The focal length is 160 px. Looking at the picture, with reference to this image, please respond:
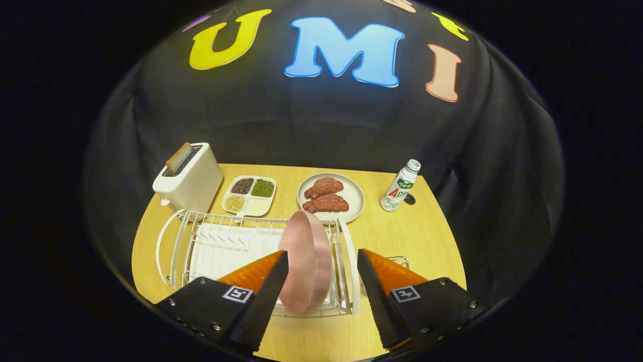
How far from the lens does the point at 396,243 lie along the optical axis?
403mm

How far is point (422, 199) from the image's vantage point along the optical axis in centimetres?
55.1

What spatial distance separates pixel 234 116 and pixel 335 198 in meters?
0.476

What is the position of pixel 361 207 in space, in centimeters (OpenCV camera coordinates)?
(10.2, 6.6, 45.8)

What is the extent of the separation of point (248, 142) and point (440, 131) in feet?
2.545

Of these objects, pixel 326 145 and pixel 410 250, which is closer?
pixel 410 250

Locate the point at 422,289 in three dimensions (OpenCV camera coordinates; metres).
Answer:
(0.054, 0.066, 0.063)

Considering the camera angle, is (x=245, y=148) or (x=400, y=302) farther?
(x=245, y=148)

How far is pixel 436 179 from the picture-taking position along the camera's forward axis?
2.501 feet

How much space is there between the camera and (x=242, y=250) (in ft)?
1.106

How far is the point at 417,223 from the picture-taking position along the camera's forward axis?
0.462m

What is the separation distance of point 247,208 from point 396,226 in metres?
0.433

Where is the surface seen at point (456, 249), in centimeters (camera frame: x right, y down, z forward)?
(43.5, 23.7, 38.0)

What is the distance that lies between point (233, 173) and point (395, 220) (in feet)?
1.929

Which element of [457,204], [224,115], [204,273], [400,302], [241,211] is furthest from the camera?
[457,204]

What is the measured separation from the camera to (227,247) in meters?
0.333

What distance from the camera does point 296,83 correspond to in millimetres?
406

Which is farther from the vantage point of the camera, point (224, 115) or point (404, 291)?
point (224, 115)

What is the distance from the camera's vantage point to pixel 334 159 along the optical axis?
630 millimetres

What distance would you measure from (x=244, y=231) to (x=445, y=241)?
24.03 inches

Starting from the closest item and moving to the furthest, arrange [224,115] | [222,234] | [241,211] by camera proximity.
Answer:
[222,234] → [241,211] → [224,115]

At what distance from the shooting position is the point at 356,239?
408 mm

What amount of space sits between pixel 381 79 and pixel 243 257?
0.696m
